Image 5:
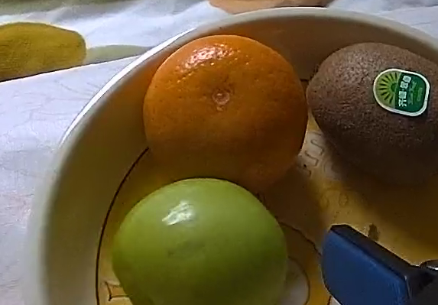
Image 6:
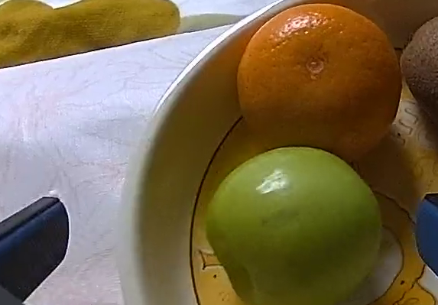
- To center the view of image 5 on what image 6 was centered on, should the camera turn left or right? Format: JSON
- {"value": "left"}
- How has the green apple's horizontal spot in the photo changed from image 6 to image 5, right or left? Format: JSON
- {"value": "left"}
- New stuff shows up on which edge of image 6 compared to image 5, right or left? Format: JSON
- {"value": "left"}
